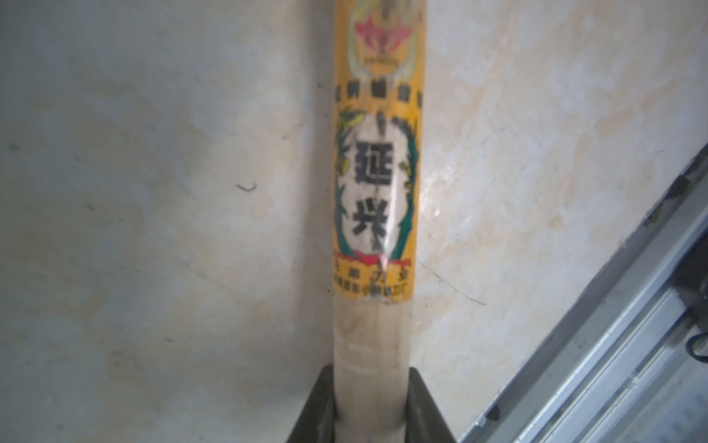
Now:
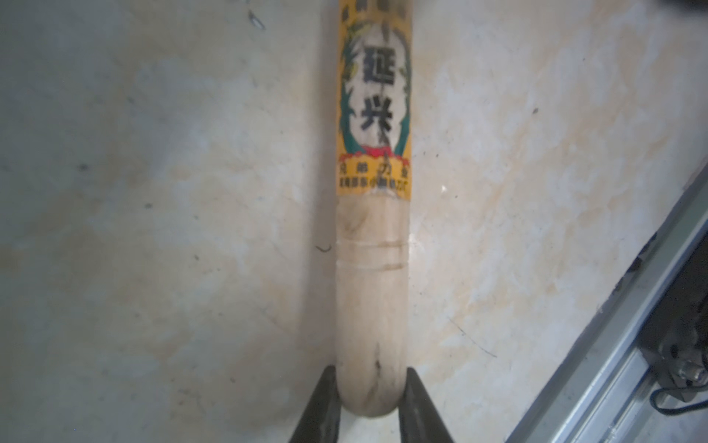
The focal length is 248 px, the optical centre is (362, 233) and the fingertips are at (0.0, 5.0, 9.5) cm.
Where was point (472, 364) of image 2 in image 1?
[454, 313]
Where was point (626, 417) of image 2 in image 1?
[653, 365]
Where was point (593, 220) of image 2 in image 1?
[617, 128]
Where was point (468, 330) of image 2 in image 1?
[446, 276]
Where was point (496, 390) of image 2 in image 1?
[486, 341]
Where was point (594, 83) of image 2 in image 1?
out of view
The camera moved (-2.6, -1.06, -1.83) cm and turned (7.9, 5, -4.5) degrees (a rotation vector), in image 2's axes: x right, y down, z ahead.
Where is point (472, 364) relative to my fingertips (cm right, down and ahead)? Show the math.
Same point in image 1: (454, 313)
Lens distortion: small
Corrected for the turn = (454, 313) rotated by (-7.9, -5, 4.5) degrees = (427, 356)
Disparity in x = 427 − 472 = -45 px
Pixels from centre = 427 − 362 = 65 px
Depth = (focal length × move right − pixels from centre × move ahead) ÷ disparity = (248 × (-2.6) − 65 × (-1.83)) ÷ (-45) = (-644.8 − (-118.95)) ÷ (-45) = -525.85 ÷ (-45) = 11.7 cm
Right of the camera ≈ 5.2 cm
Down from the camera ≈ 5.7 cm
Offset = (right, down, depth) − fingertips = (5.2, 5.7, 11.7) − (0.0, 5.0, 9.5) = (5.2, 0.7, 2.2) cm
Between the fingers? no
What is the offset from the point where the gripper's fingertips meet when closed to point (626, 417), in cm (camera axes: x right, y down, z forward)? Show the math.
Same point in image 1: (653, 365)
Lens distortion: small
Corrected for the turn = (653, 365) rotated by (-7.9, -5, 4.5) degrees = (617, 420)
Disparity in x = 617 − 626 = -9 px, too small to triangulate
Depth by eye ≈ 16.3 cm
Right of the camera ≈ 17.6 cm
Down from the camera ≈ 11.4 cm
Offset = (right, down, depth) − fingertips = (17.6, 11.4, 16.3) − (0.0, 5.0, 9.5) = (17.6, 6.4, 6.8) cm
Between the fingers? no
